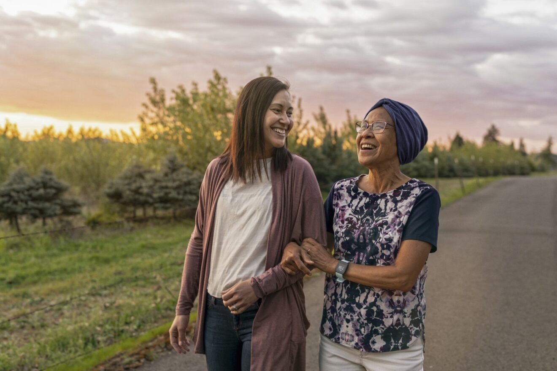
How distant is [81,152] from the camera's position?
1964 centimetres

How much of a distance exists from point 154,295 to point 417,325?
5.43m

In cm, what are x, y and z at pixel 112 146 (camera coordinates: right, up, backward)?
(-763, 181, -2314)

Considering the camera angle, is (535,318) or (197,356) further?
(535,318)

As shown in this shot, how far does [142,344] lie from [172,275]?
11.6 ft

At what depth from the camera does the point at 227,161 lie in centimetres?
242

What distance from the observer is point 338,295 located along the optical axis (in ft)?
7.45

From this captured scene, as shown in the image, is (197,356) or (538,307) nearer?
(197,356)

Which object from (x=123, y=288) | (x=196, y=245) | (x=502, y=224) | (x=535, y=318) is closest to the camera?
(x=196, y=245)

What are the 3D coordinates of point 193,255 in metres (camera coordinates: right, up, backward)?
(-0.42, -0.34, -2.45)

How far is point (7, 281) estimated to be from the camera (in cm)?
866

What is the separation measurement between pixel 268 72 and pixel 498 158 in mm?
61671

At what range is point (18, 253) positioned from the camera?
10.6m

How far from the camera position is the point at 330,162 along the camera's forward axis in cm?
2320

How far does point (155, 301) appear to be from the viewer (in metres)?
6.61

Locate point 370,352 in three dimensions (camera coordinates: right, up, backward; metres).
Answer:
(0.40, -0.72, -2.17)

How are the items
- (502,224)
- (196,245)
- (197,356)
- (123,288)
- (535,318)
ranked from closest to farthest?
1. (196,245)
2. (197,356)
3. (535,318)
4. (123,288)
5. (502,224)

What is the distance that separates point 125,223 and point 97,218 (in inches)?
39.7

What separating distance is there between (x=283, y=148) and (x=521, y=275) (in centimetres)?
733

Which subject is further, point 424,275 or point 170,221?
point 170,221

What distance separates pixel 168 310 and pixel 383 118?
15.8 feet

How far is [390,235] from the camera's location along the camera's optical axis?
6.98 feet

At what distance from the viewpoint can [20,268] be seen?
9547 mm
